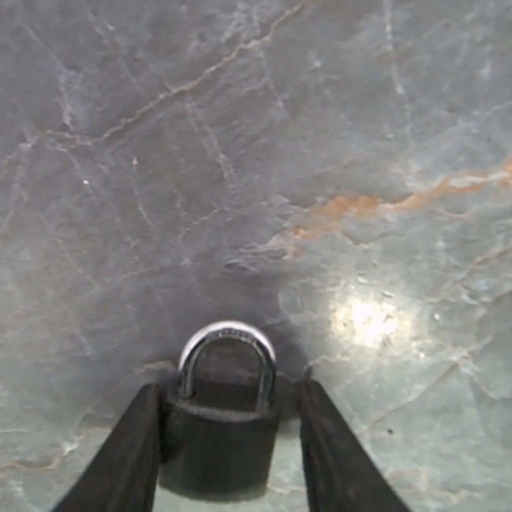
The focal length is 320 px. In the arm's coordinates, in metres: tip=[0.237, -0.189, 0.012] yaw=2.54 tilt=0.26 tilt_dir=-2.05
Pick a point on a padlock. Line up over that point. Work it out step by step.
Padlock: at (220, 419)
Where the gripper would land: (222, 407)
Gap right in the picture ≈ 0.000 m
Gap up in the picture ≈ 0.002 m
Picture right, in the arm's axes = (cos(yaw), sin(yaw)) = (cos(2.54), sin(2.54)) = (-0.824, 0.566)
Picture up, in the arm's axes = (-sin(yaw), cos(yaw)) = (-0.566, -0.824)
Move = gap right · picture right + gap up · picture up = 0.000 · (-0.824, 0.566) + 0.002 · (-0.566, -0.824) = (-0.001, -0.002) m
New position = tip + move = (0.237, -0.189) + (-0.001, -0.002) = (0.236, -0.191) m
Distance to move = √((-0.001)² + (-0.002)²) = 0.002 m
Lined up already (within 0.02 m)? 0.002 < 0.02, so yes
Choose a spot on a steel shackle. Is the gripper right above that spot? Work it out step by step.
Steel shackle: at (226, 329)
Where the gripper would land: (222, 407)
Gap right in the picture ≈ 0.001 m
Gap up in the picture ≈ 0.021 m
Picture right, in the arm's axes = (cos(yaw), sin(yaw)) = (cos(2.54), sin(2.54)) = (-0.824, 0.566)
Picture up, in the arm's axes = (-sin(yaw), cos(yaw)) = (-0.566, -0.824)
Move = gap right · picture right + gap up · picture up = 0.001 · (-0.824, 0.566) + 0.021 · (-0.566, -0.824) = (-0.013, -0.017) m
New position = tip + move = (0.237, -0.189) + (-0.013, -0.017) = (0.224, -0.206) m
Distance to move = √((-0.013)² + (-0.017)²) = 0.021 m
Lined up (within 0.02 m)? 0.021 ≥ 0.02, so no
